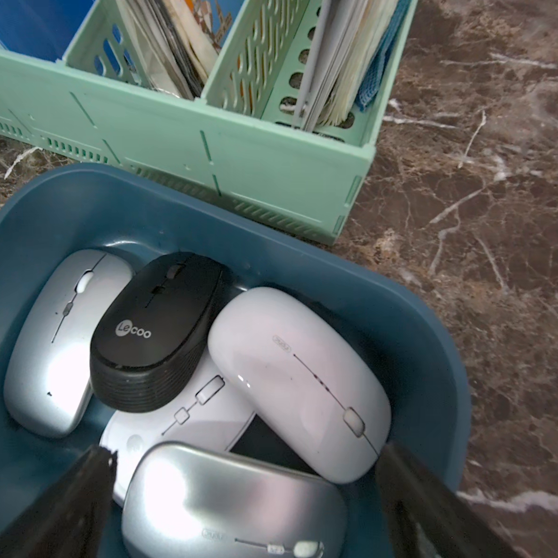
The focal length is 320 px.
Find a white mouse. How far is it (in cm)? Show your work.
Pixel: (312, 387)
Edge pixels: (264, 420), (344, 340)
Apparent size = sqrt((344 - 264)^2 + (420 - 340)^2) = 113 px
Physical size: about 5.7 cm
Distance = focal length * physical size / apparent size = 320 * 5.7 / 113 = 16.1 cm
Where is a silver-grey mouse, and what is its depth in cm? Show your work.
Pixel: (227, 510)
Edge pixels: (125, 504), (345, 504)
Apparent size = 345 - 125 = 220 px
Physical size: about 10.6 cm
Distance = focal length * physical size / apparent size = 320 * 10.6 / 220 = 15.4 cm
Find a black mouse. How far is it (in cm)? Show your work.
Pixel: (148, 340)
Edge pixels: (116, 409), (190, 253)
Apparent size = sqrt((190 - 116)^2 + (409 - 253)^2) = 173 px
Physical size: about 9.4 cm
Distance = focal length * physical size / apparent size = 320 * 9.4 / 173 = 17.4 cm
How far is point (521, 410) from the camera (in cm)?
18.4
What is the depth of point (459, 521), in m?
0.065
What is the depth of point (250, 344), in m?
0.164
